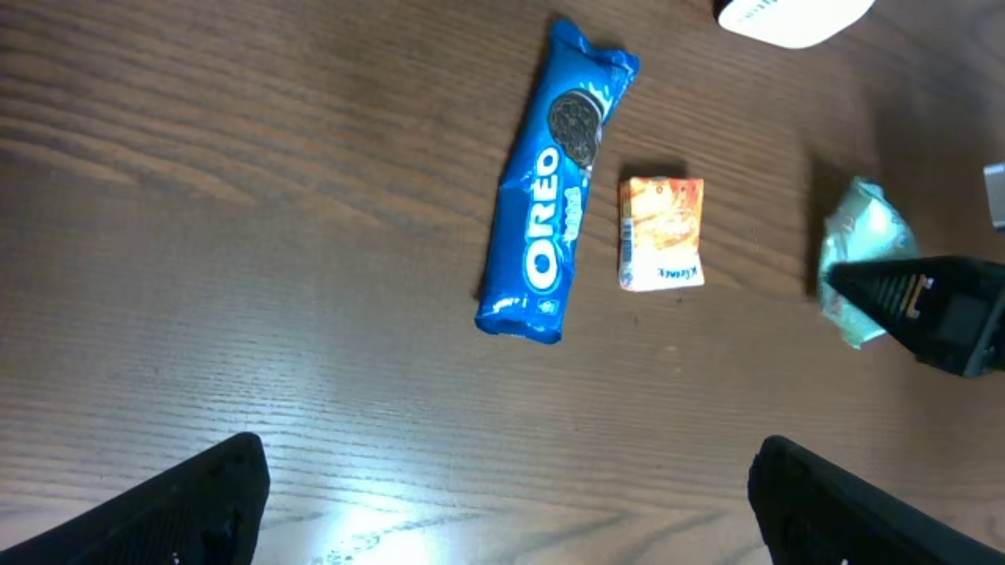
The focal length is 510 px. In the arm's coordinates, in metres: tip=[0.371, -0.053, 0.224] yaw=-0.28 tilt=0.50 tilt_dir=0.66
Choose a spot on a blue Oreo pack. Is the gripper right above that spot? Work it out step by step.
Blue Oreo pack: pixel (588, 77)
Going straight down, the gripper lands at: (388, 316)
Error right in the picture ≈ 0.116 m
Error up in the picture ≈ 0.147 m
Picture right, in the arm's axes = (cos(yaw), sin(yaw)) = (cos(-0.28), sin(-0.28)) = (0.961, -0.276)
Picture up, in the arm's axes = (-sin(yaw), cos(yaw)) = (0.276, 0.961)
Move = error right × picture right + error up × picture up = 0.116 × (0.961, -0.276) + 0.147 × (0.276, 0.961) = (0.152, 0.109) m
Goal = tip + move = (0.371, -0.053) + (0.152, 0.109) = (0.523, 0.056) m
Distance to move = √(0.152² + 0.109²) = 0.187 m
Lined up (within 0.02 m)? 0.187 ≥ 0.02, so no
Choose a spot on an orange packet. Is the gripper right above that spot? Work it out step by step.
Orange packet: pixel (661, 201)
Going straight down, the gripper lands at: (388, 316)
Error right in the picture ≈ 0.171 m
Error up in the picture ≈ 0.074 m
Picture right, in the arm's axes = (cos(yaw), sin(yaw)) = (cos(-0.28), sin(-0.28)) = (0.961, -0.276)
Picture up, in the arm's axes = (-sin(yaw), cos(yaw)) = (0.276, 0.961)
Move = error right × picture right + error up × picture up = 0.171 × (0.961, -0.276) + 0.074 × (0.276, 0.961) = (0.185, 0.024) m
Goal = tip + move = (0.371, -0.053) + (0.185, 0.024) = (0.556, -0.029) m
Distance to move = √(0.185² + 0.024²) = 0.187 m
Lined up (within 0.02 m)? 0.187 ≥ 0.02, so no
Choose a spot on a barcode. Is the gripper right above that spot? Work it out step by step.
Barcode: pixel (625, 222)
Going straight down, the gripper lands at: (388, 316)
Error right in the picture ≈ 0.152 m
Error up in the picture ≈ 0.061 m
Picture right, in the arm's axes = (cos(yaw), sin(yaw)) = (cos(-0.28), sin(-0.28)) = (0.961, -0.276)
Picture up, in the arm's axes = (-sin(yaw), cos(yaw)) = (0.276, 0.961)
Move = error right × picture right + error up × picture up = 0.152 × (0.961, -0.276) + 0.061 × (0.276, 0.961) = (0.163, 0.017) m
Goal = tip + move = (0.371, -0.053) + (0.163, 0.017) = (0.534, -0.036) m
Distance to move = √(0.163² + 0.017²) = 0.164 m
Lined up (within 0.02 m)? 0.164 ≥ 0.02, so no
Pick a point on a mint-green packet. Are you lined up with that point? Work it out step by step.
Mint-green packet: pixel (870, 236)
Going straight down, the gripper lands at: (388, 316)
Error right in the picture ≈ 0.337 m
Error up in the picture ≈ 0.055 m
Picture right, in the arm's axes = (cos(yaw), sin(yaw)) = (cos(-0.28), sin(-0.28)) = (0.961, -0.276)
Picture up, in the arm's axes = (-sin(yaw), cos(yaw)) = (0.276, 0.961)
Move = error right × picture right + error up × picture up = 0.337 × (0.961, -0.276) + 0.055 × (0.276, 0.961) = (0.339, -0.040) m
Goal = tip + move = (0.371, -0.053) + (0.339, -0.040) = (0.710, -0.093) m
Distance to move = √(0.339² + (-0.040)²) = 0.341 m
Lined up (within 0.02 m)? 0.341 ≥ 0.02, so no
